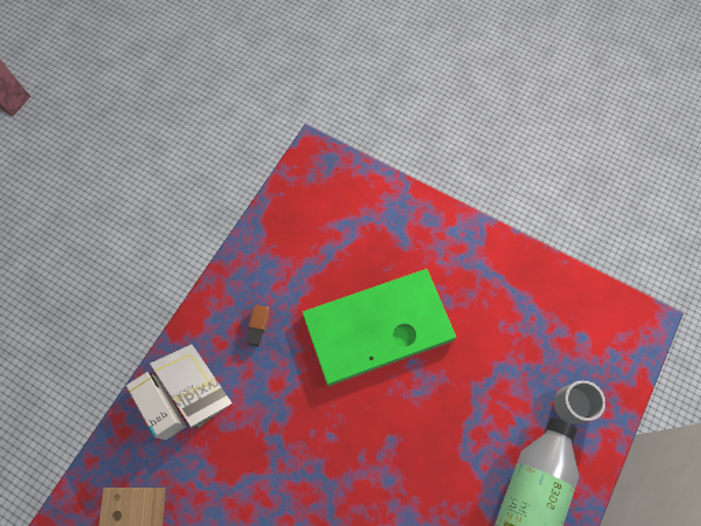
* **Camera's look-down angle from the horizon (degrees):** 70
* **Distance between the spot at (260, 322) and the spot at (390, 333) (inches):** 6
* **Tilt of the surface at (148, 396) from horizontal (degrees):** 0
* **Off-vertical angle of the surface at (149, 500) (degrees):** 1
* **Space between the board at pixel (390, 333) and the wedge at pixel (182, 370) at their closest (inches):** 4
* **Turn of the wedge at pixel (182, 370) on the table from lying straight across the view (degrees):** 53
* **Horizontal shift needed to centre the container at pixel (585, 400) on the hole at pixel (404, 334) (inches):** 8
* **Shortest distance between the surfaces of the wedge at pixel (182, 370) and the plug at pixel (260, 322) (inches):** 2
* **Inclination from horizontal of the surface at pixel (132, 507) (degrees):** 0
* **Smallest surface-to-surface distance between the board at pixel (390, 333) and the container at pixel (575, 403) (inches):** 5
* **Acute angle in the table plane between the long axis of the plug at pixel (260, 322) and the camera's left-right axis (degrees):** 80
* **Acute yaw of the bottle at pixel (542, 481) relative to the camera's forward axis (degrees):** 25
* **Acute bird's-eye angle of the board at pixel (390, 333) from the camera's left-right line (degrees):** 20
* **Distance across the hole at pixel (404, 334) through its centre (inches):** 1
